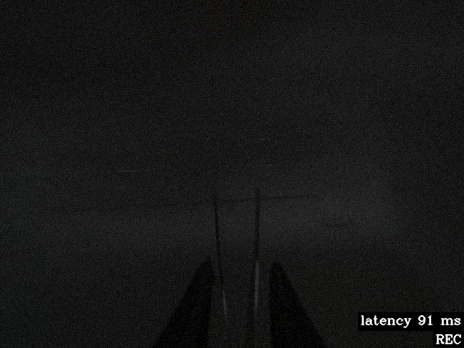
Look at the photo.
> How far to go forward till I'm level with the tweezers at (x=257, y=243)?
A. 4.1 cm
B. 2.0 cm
A
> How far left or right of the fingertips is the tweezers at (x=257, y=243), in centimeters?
Right by 1.2 cm.
